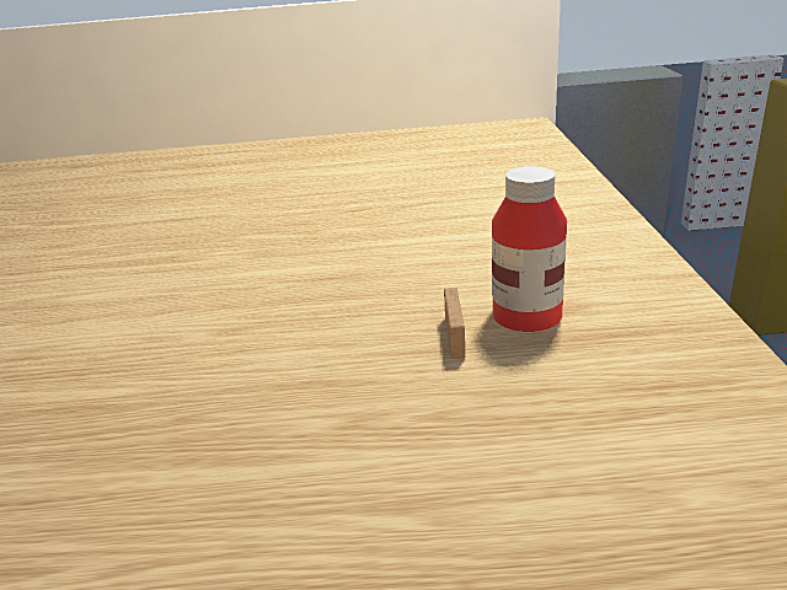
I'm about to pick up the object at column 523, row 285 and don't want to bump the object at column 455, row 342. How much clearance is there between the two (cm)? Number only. 2.4
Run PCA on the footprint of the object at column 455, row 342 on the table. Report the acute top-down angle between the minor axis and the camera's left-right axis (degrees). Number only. 2
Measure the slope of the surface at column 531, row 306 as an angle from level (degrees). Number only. 90
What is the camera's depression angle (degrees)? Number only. 28
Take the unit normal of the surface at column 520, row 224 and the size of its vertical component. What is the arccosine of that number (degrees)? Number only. 62
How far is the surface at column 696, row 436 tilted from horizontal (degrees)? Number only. 0
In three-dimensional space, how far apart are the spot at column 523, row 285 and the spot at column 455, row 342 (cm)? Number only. 5.8
